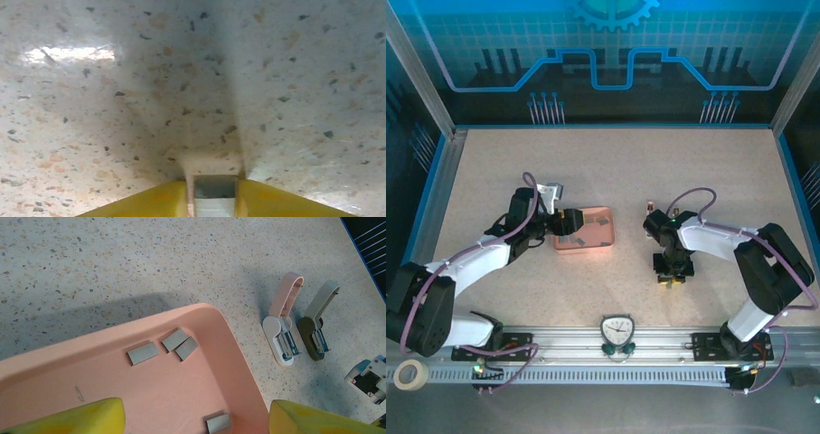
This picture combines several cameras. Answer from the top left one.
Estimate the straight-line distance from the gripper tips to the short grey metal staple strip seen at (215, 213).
0.6 centimetres.

